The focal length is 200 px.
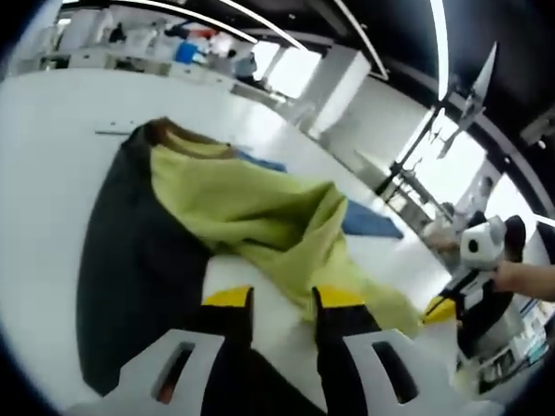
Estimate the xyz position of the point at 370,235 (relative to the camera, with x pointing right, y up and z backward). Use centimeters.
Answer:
(16.4, -5.0, -32.4)

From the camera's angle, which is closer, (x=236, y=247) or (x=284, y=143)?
(x=236, y=247)

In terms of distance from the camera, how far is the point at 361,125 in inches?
157.14

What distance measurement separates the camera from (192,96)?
48.8 cm

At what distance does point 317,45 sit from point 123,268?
5752 mm

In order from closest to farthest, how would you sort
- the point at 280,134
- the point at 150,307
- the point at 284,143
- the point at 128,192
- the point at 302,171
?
the point at 150,307
the point at 128,192
the point at 302,171
the point at 284,143
the point at 280,134

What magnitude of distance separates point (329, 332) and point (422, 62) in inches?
159.11

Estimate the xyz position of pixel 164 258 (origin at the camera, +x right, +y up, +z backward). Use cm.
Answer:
(-7.6, -3.4, -11.5)

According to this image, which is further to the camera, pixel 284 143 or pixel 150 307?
pixel 284 143

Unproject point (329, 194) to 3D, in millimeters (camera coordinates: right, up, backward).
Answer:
(40, 11, -150)

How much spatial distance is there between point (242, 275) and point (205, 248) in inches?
1.37

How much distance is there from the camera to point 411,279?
0.903 ft

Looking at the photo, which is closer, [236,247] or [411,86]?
[236,247]

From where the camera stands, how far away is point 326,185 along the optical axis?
151 millimetres

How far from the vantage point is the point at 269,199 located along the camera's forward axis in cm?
15.2

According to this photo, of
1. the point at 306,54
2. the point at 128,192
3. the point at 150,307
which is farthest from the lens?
the point at 306,54

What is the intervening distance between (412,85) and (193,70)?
14.441 feet

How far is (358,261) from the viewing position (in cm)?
23.6

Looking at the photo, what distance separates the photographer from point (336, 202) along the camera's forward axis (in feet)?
0.493

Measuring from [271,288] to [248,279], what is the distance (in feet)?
0.062

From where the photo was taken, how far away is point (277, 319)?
122mm

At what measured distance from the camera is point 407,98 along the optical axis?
3.227 metres

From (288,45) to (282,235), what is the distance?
627.3 cm
